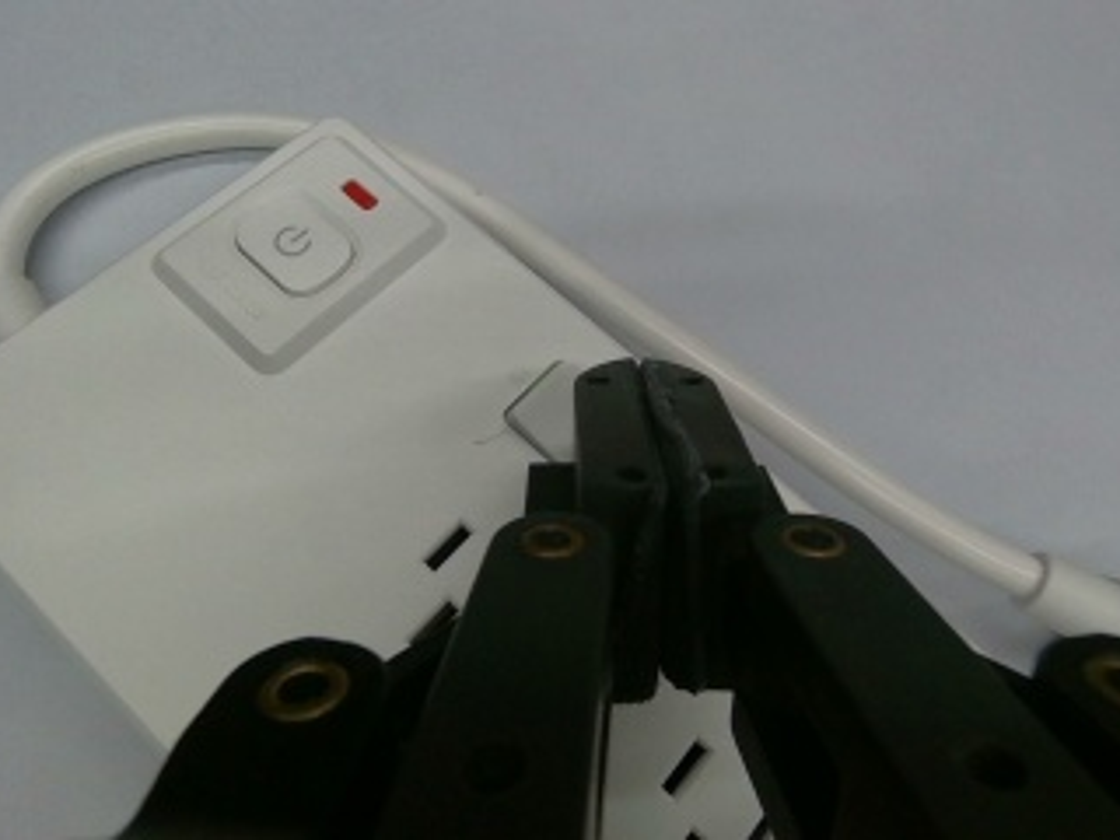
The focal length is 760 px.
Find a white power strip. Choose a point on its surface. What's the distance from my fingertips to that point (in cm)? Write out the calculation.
Where the fingertips would meet: pixel (652, 433), depth ≈ 11.2 cm
White power strip: pixel (225, 460), depth ≈ 10.9 cm
Forward = object depth − fingertip depth = 10.9 − 11.2 = -0.3 cm
Right of the fingertips ≈ -6.2 cm
Down from the fingertips ≈ 0.4 cm
Total distance = √(forward² + right² + down²) = √((-0.3)² + (-6.2)² + 0.4²) = 6.2 cm
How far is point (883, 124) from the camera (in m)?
0.180
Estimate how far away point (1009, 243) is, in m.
0.171
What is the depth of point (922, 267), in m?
0.166
